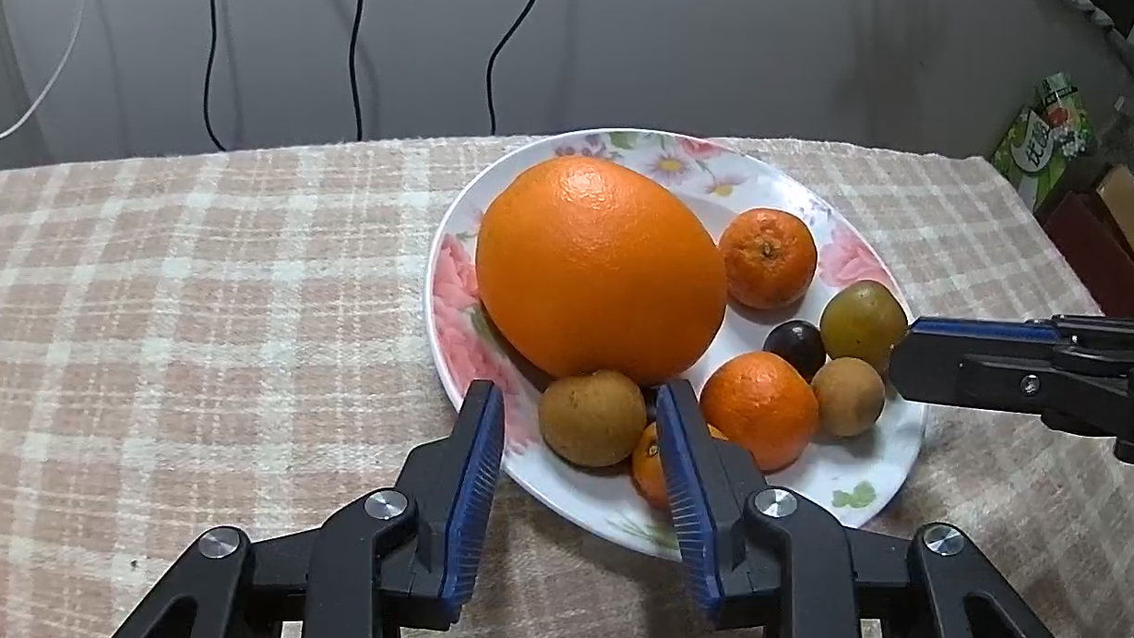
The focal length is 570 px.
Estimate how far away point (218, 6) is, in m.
0.329
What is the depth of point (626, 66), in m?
0.470
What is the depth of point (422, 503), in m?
0.081
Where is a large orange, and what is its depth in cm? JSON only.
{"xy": [599, 272], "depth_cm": 14.1}
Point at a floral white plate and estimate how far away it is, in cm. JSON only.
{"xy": [855, 476], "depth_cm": 14.9}
